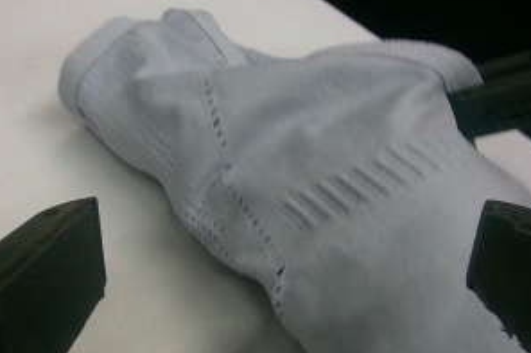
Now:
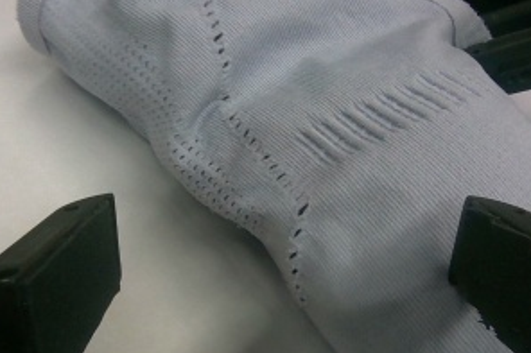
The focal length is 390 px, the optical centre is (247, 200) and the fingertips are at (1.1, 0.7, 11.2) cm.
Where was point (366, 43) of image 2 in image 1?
[350, 111]
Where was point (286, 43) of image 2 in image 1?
[278, 116]
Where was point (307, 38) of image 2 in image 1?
[297, 109]
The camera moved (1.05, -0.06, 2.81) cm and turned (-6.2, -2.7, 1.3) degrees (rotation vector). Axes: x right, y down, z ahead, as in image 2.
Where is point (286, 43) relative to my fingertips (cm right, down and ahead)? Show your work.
Match in image 1: (278, 116)
Lens distortion: small
With the camera's turn undone = (278, 116) rotated by (6.2, 2.7, -1.3) degrees = (295, 69)
Shift in y = 69 − 43 = 26 px
Pixels from centre = 69 − 200 = -131 px
Depth = (focal length × move down − pixels from centre × move ahead) ÷ shift = (390 × (-0.06) − (-131) × 2.81) ÷ 26 = (-23.4 − (-368.11)) ÷ 26 = 344.71 ÷ 26 = 13.3 cm
Right of the camera = (x − centre x) × depth ÷ focal length = (286 − 247) × 13.3 ÷ 390 = 1.3 cm
Down from the camera = (y − centre y) × depth ÷ focal length = (43 − 200) × 13.3 ÷ 390 = -5.4 cm
From the fingertips = (right, down, depth) − fingertips = (1.3, -5.4, 13.3) − (1.1, 0.7, 11.2) = (0.2, -6.1, 2.1) cm
Would closing now pinch that exact spot? no
